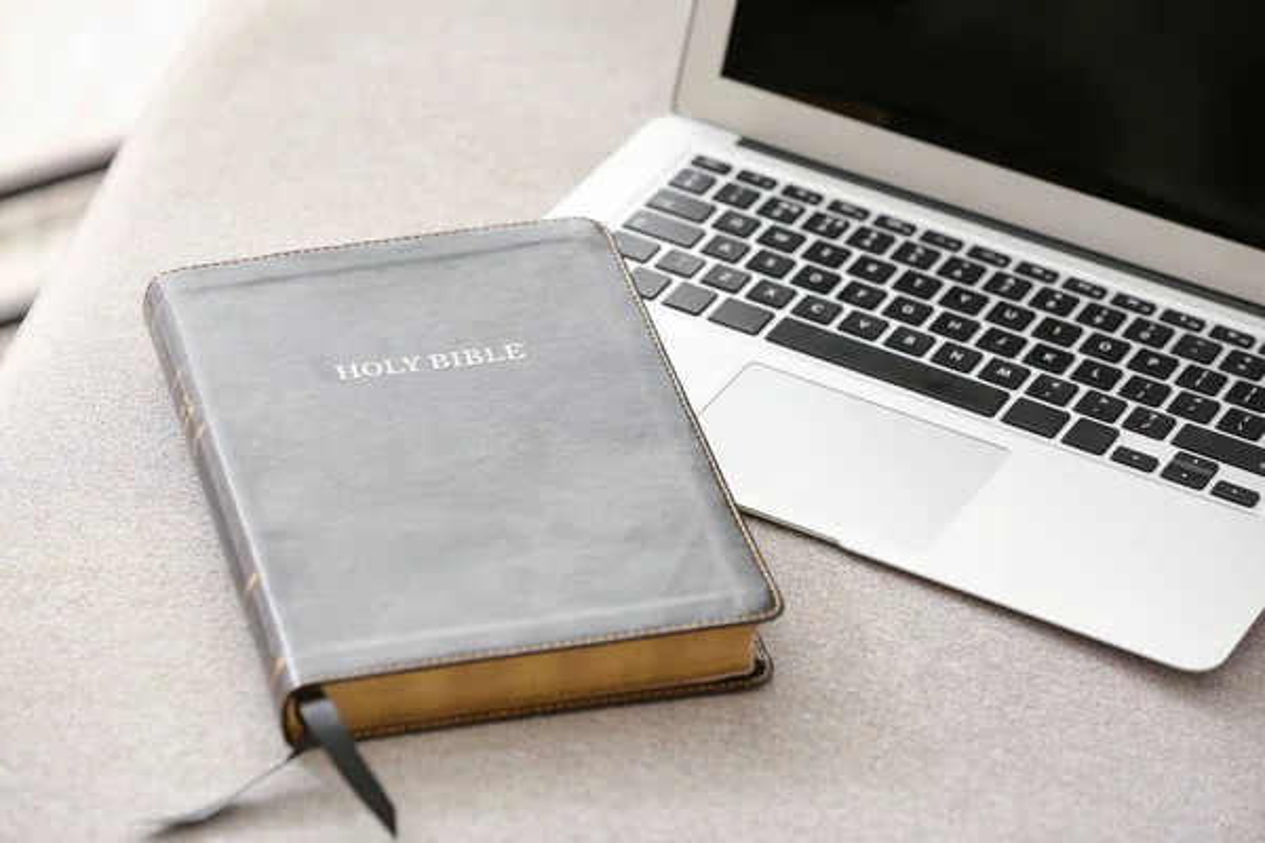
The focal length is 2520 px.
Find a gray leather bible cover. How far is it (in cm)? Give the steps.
Location: (450, 454)
Edges: (159, 353), (760, 561)
Apparent size = √((760 - 159)² + (561 - 353)²) = 636 px
Physical size ≈ 19.4 cm
Depth = focal length · physical size / apparent size = 2520 · 19.4 / 636 = 76.9 cm
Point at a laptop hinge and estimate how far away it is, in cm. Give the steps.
Location: (1008, 226)
Edges: (738, 142), (1261, 310)
Apparent size = √((1261 - 738)² + (310 - 142)²) = 549 px
Physical size ≈ 19.6 cm
Depth = focal length · physical size / apparent size = 2520 · 19.6 / 549 = 90.0 cm
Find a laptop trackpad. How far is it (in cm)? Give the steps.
Location: (842, 460)
Edges: (703, 422), (972, 496)
Apparent size = √((972 - 703)² + (496 - 422)²) = 279 px
Physical size ≈ 9.1 cm
Depth = focal length · physical size / apparent size = 2520 · 9.1 / 279 = 82.2 cm
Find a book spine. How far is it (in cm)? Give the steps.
Location: (218, 494)
Edges: (150, 283), (285, 700)
Apparent size = √((285 - 150)² + (700 - 283)²) = 438 px
Physical size ≈ 13.2 cm
Depth = focal length · physical size / apparent size = 2520 · 13.2 / 438 = 75.9 cm
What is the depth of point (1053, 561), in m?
0.791
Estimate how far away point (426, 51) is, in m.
1.024
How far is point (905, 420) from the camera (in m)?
0.842
